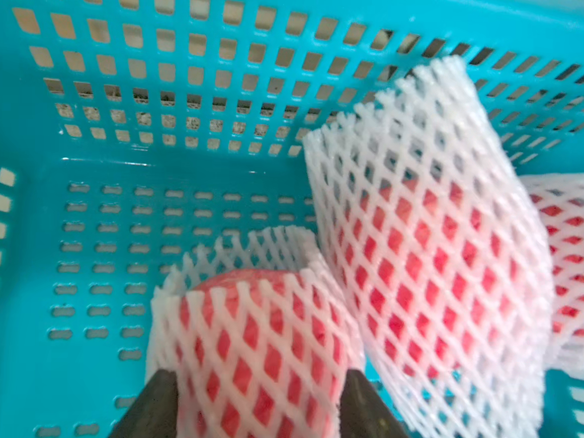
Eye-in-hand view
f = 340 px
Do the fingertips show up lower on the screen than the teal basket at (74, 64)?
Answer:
Yes.
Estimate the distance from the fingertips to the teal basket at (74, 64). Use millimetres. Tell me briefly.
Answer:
The teal basket lies roughly 119 mm from the fingertips.
